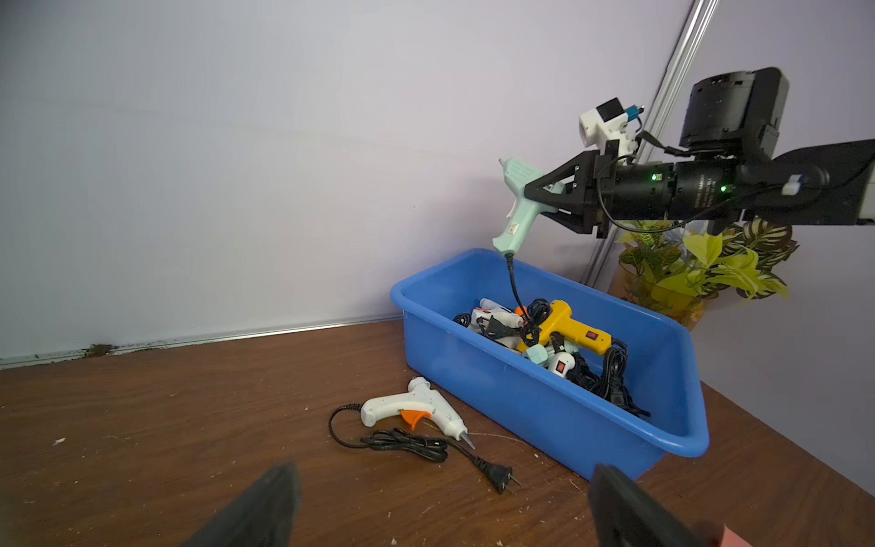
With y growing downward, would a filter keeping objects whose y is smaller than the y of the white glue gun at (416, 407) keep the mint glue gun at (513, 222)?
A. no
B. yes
B.
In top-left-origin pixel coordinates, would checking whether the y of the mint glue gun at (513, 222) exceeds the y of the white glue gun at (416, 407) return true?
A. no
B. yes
A.
